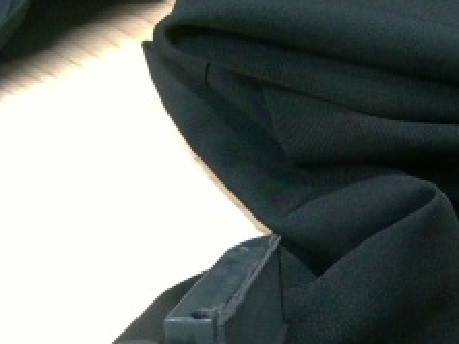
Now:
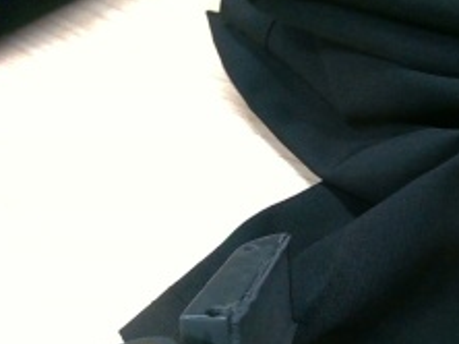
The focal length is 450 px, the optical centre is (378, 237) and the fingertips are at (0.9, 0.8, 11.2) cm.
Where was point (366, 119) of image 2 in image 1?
[319, 163]
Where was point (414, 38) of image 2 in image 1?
[364, 77]
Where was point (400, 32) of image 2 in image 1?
[348, 71]
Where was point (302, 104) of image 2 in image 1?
[250, 145]
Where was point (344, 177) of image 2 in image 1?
[297, 227]
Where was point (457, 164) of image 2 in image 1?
[422, 217]
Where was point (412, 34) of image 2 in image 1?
[362, 73]
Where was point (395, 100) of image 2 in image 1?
[349, 143]
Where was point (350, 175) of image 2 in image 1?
[304, 225]
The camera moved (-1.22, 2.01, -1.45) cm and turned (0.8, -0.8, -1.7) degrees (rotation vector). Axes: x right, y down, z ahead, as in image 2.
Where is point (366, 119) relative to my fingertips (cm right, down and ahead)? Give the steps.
Same point in image 1: (319, 163)
Lens distortion: small
With the camera's turn undone = (319, 163) rotated by (-0.8, 0.8, 1.7) degrees = (328, 168)
Disparity in y = 168 - 119 = 49 px
Pixels from centre = 168 - 237 = -69 px
Depth = (focal length * move down - pixels from centre * move ahead) / disparity = (450 * 2.01 - (-69) * (-1.45)) / 49 = (904.5 - 100.05) / 49 = 804.45 / 49 = 16.4 cm
Right of the camera = (x - centre x) * depth / focal length = (366 - 378) * 16.4 / 450 = -0.4 cm
Down from the camera = (y - centre y) * depth / focal length = (119 - 237) * 16.4 / 450 = -4.3 cm
From the fingertips = (right, down, depth) - fingertips = (-0.4, -4.3, 16.4) - (0.9, 0.8, 11.2) = (-1.3, -5.1, 5.2) cm
Between the fingers? no
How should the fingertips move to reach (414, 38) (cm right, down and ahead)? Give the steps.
Same point in image 1: (364, 77)
Lens distortion: small
With the camera's turn undone = (364, 77) rotated by (-0.8, 0.8, 1.7) degrees = (375, 84)
Disparity in y = 84 - 38 = 46 px
Pixels from centre = 84 - 237 = -153 px
Depth = (focal length * move down - pixels from centre * move ahead) / disparity = (450 * 2.01 - (-153) * (-1.45)) / 46 = (904.5 - 221.85) / 46 = 682.65 / 46 = 14.8 cm
Right of the camera = (x - centre x) * depth / focal length = (414 - 378) * 14.8 / 450 = 1.2 cm
Down from the camera = (y - centre y) * depth / focal length = (38 - 237) * 14.8 / 450 = -6.5 cm
From the fingertips = (right, down, depth) - fingertips = (1.2, -6.5, 14.8) - (0.9, 0.8, 11.2) = (0.3, -7.3, 3.6) cm
Between the fingers? no
